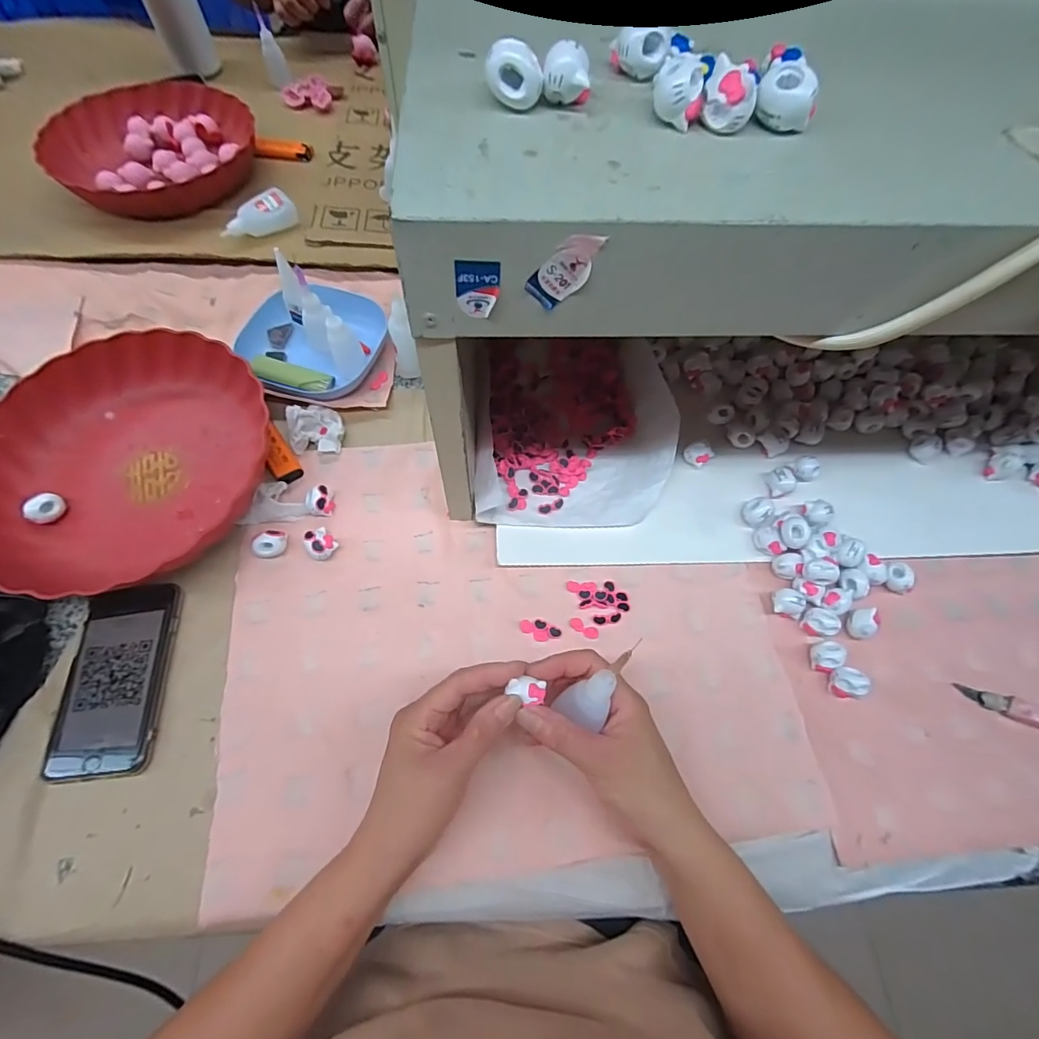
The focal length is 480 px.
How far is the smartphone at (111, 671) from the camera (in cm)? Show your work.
Opposite edges: (141, 586), (89, 780)
Actual span across the line of sight ≈ 15.1 cm
Span in the image = √((141 − 89)² + (780 − 586)²) = 201 px
Distance from the camera = focal length × actual span / span in the image = 480 × 15.1 / 201 = 36.1 cm
